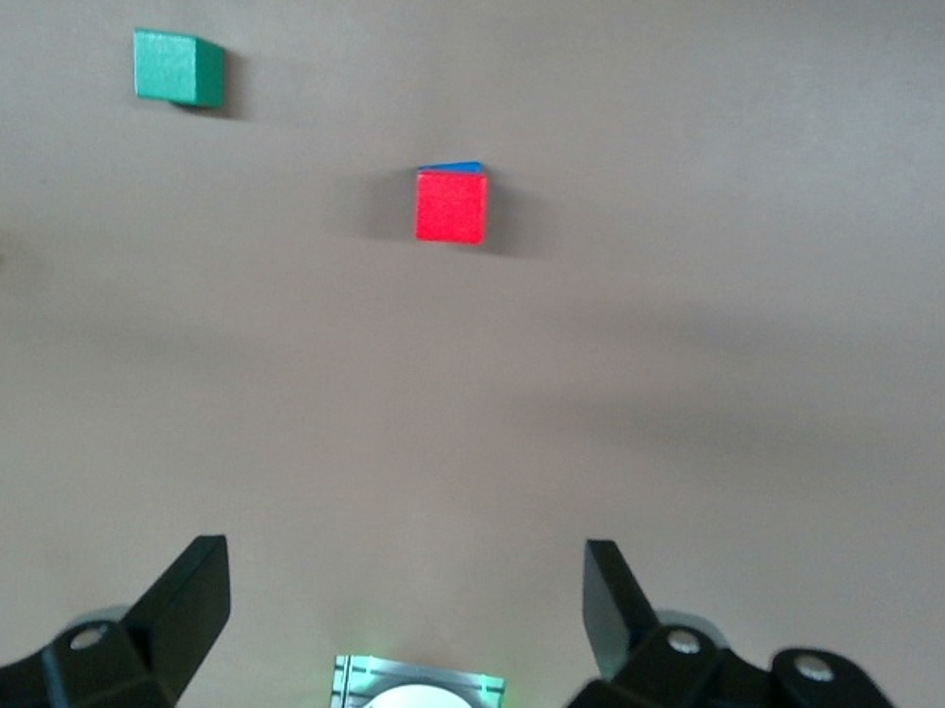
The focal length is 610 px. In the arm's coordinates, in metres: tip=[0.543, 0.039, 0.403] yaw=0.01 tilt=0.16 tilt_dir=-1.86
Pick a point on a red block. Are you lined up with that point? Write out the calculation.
Red block: at (451, 207)
Where the gripper would land: (456, 284)
Gap right in the picture ≈ 0.000 m
Gap up in the picture ≈ 0.075 m
Picture right, in the arm's axes = (cos(yaw), sin(yaw)) = (cos(0.01), sin(0.01)) = (1.000, 0.010)
Picture up, in the arm's axes = (-sin(yaw), cos(yaw)) = (-0.010, 1.000)
Move = gap right * picture right + gap up * picture up = 0.000 * (1.000, 0.010) + 0.075 * (-0.010, 1.000) = (-0.001, 0.075) m
Target = tip + move = (0.543, 0.039) + (-0.001, 0.075) = (0.542, 0.114) m
Length of the move = sqrt((-0.001)^2 + 0.075^2) = 0.075 m
Lined up (within 0.02 m)? 0.075 >= 0.02, so no
